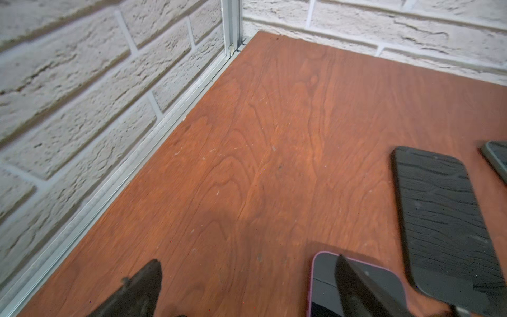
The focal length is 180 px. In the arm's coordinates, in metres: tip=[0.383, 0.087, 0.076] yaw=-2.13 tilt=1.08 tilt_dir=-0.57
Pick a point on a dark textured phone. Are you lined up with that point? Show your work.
Dark textured phone: at (438, 219)
Going straight down, the gripper lands at: (249, 275)
Offset right in the image: about 0.185 m
Offset up in the image: about 0.042 m
Image right, in the arm's axes = (cos(yaw), sin(yaw)) = (cos(-2.13), sin(-2.13)) = (-0.531, -0.848)
Image up, in the arm's axes = (-sin(yaw), cos(yaw)) = (0.848, -0.531)
Move = offset right * image right + offset up * image up = 0.185 * (-0.531, -0.848) + 0.042 * (0.848, -0.531) = (-0.063, -0.179) m
Goal = tip + move = (0.383, 0.087) + (-0.063, -0.179) = (0.320, -0.092) m
Length of the move = sqrt((-0.063)^2 + (-0.179)^2) = 0.190 m
Lined up (within 0.02 m)? 0.190 >= 0.02, so no
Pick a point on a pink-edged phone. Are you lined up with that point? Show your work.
Pink-edged phone: at (324, 277)
Going straight down, the gripper lands at: (249, 275)
Offset right in the image: about 0.062 m
Offset up in the image: about -0.003 m
Image right, in the arm's axes = (cos(yaw), sin(yaw)) = (cos(-2.13), sin(-2.13)) = (-0.531, -0.848)
Image up, in the arm's axes = (-sin(yaw), cos(yaw)) = (0.848, -0.531)
Move = offset right * image right + offset up * image up = 0.062 * (-0.531, -0.848) + (-0.003) * (0.848, -0.531) = (-0.035, -0.051) m
Goal = tip + move = (0.383, 0.087) + (-0.035, -0.051) = (0.348, 0.036) m
Length of the move = sqrt((-0.035)^2 + (-0.051)^2) = 0.062 m
Lined up (within 0.02 m)? 0.062 >= 0.02, so no
